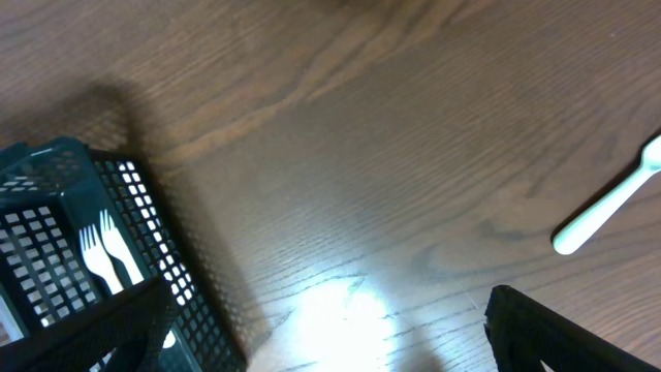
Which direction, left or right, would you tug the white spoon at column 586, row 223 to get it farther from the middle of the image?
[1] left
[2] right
2
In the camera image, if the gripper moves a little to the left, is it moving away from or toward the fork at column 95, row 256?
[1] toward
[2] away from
1
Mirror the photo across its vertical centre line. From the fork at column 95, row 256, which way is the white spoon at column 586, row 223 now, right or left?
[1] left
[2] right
1
